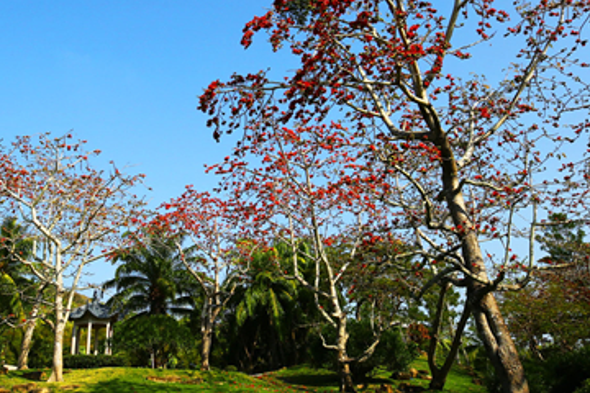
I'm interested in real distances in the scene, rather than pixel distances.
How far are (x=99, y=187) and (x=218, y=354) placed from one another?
72.2 ft

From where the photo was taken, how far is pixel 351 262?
2637cm

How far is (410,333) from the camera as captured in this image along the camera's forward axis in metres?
39.1

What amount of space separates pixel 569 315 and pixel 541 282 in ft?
6.82

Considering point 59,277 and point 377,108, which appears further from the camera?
point 59,277

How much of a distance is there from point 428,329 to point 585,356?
10431 mm

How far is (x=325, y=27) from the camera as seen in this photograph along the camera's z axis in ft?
39.9

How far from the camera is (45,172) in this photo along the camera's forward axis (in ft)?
83.7

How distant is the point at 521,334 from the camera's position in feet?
132

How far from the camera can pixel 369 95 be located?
14.1 metres

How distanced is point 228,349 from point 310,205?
21.5 meters

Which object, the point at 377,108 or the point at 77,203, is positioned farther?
the point at 77,203

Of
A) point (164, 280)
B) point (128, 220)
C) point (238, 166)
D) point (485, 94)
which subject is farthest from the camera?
point (164, 280)

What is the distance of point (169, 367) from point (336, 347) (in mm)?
13634

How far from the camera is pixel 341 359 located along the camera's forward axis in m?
25.4

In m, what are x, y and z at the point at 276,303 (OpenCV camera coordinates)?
(-1.32, 6.32, 37.47)

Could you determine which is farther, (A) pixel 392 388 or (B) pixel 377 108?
(A) pixel 392 388

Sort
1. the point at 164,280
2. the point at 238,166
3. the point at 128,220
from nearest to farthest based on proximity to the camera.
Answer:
the point at 238,166, the point at 128,220, the point at 164,280

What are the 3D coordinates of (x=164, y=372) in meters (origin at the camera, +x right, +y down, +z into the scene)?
(-6.23, 8.17, 28.94)

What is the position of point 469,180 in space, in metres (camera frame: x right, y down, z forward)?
(3.80, -0.41, 14.16)

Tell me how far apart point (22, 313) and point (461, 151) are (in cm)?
3164

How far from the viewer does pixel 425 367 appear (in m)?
45.0

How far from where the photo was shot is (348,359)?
25481mm
